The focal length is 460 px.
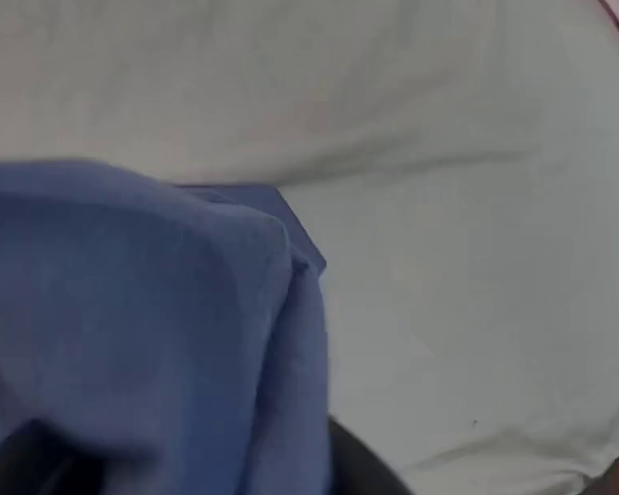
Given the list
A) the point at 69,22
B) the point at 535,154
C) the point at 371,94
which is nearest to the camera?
the point at 69,22

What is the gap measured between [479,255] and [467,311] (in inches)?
1.37

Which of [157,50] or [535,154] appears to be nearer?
[157,50]

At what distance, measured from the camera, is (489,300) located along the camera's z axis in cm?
24.0

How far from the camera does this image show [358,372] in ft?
0.635

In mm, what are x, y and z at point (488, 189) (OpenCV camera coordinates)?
(111, -33, 270)

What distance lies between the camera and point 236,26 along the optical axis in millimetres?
234

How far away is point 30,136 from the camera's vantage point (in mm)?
164

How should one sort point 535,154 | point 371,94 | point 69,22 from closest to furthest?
1. point 69,22
2. point 371,94
3. point 535,154

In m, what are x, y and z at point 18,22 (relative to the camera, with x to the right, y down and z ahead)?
(-0.143, -0.116, 0.178)

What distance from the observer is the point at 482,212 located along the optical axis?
260 millimetres

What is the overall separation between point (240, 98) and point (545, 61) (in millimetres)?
324

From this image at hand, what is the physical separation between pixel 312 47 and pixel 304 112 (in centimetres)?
5.2

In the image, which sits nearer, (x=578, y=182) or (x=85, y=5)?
(x=85, y=5)

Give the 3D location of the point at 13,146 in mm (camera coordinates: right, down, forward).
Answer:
(-122, -42, 159)

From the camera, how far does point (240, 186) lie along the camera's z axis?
19.8 cm

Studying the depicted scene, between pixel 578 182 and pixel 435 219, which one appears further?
pixel 578 182

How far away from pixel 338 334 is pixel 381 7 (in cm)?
23.2

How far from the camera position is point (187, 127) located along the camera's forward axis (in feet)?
0.649

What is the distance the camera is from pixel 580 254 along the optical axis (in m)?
0.294

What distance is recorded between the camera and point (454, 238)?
24.3cm

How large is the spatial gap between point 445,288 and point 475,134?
0.114 m

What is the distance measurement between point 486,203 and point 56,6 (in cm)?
26.7
